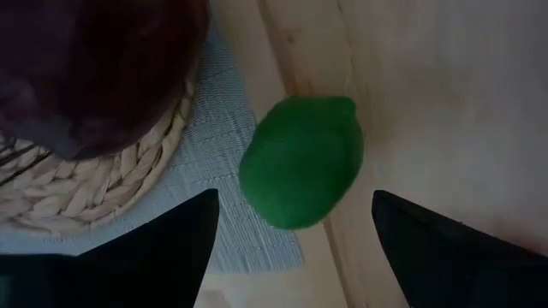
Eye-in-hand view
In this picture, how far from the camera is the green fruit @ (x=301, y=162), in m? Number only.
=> 0.111
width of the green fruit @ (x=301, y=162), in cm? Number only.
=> 4.7
